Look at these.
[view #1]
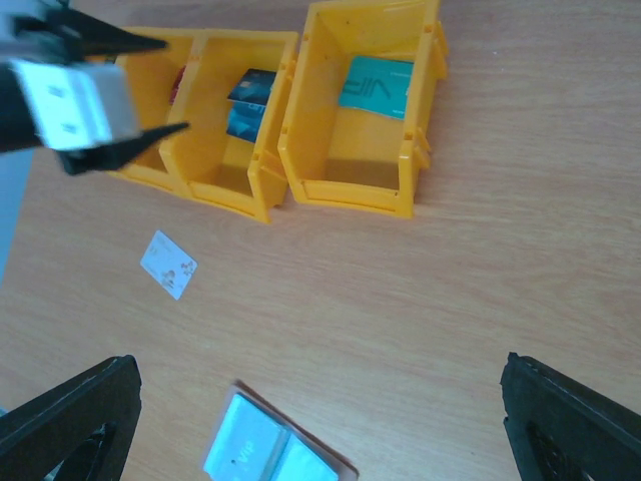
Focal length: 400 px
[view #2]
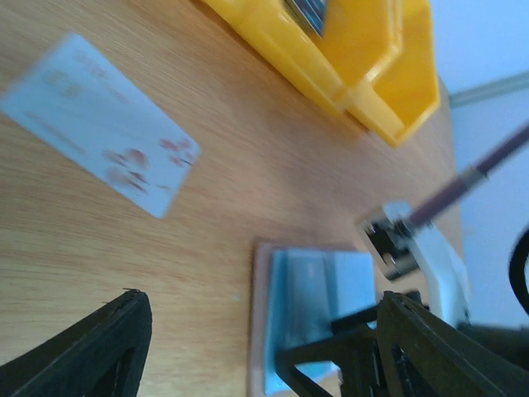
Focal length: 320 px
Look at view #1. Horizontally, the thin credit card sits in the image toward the left.
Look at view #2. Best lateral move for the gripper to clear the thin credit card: right.
